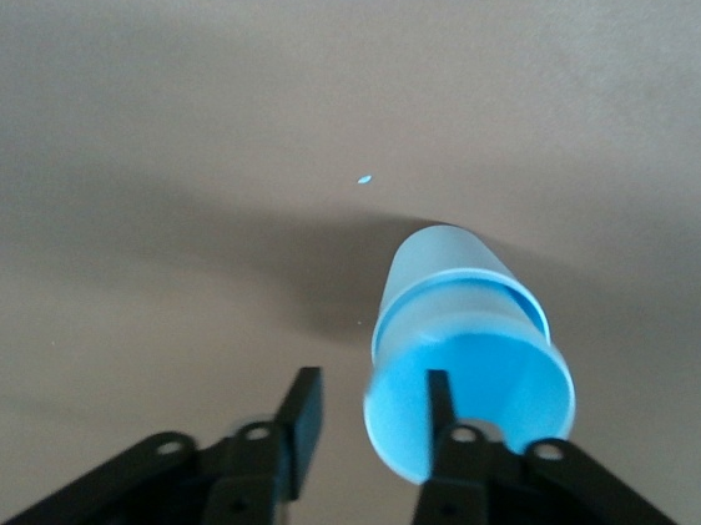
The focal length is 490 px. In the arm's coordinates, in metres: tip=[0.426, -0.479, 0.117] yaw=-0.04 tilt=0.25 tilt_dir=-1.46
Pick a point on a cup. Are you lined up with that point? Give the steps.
Cup: at (458, 313)
Spot straight below the gripper: (373, 396)
Offset right in the picture ≈ 0.031 m
Offset up in the picture ≈ 0.029 m
Picture right, in the arm's axes = (cos(yaw), sin(yaw)) = (cos(-0.04), sin(-0.04)) = (0.999, -0.040)
Picture up, in the arm's axes = (-sin(yaw), cos(yaw)) = (0.040, 0.999)
Move = offset right · picture right + offset up · picture up = 0.031 · (0.999, -0.040) + 0.029 · (0.040, 0.999) = (0.032, 0.028) m
Goal = tip + move = (0.426, -0.479) + (0.032, 0.028) = (0.458, -0.451) m
Distance to move = √(0.032² + 0.028²) = 0.043 m
Lined up (within 0.02 m)? 0.043 ≥ 0.02, so no
